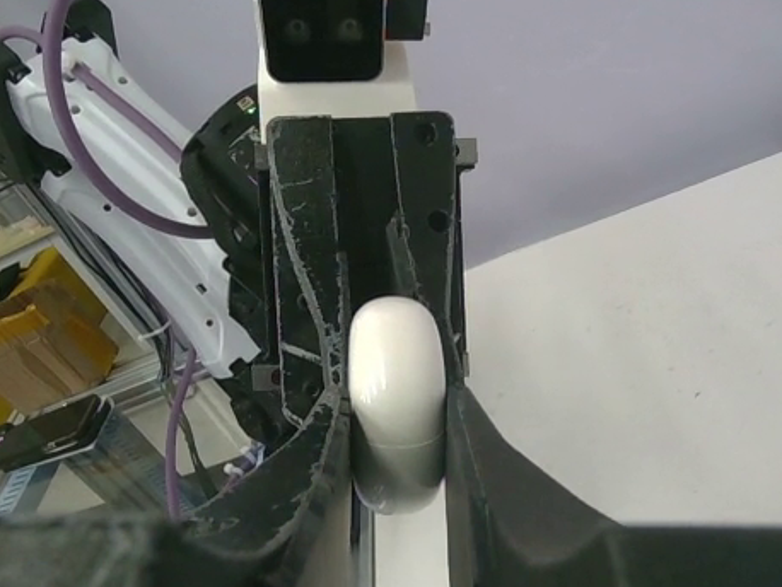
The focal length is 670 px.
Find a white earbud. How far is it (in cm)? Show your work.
Location: (396, 359)
Edges: (396, 297), (396, 511)
Size in the image = 511 − 297 = 214 px
True size ≈ 4.5 cm
Distance = focal length × true size ÷ size in the image = 670 × 4.5 ÷ 214 = 14.1 cm
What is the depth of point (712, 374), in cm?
51.5
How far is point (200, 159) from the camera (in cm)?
30.0
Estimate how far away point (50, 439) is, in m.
0.819
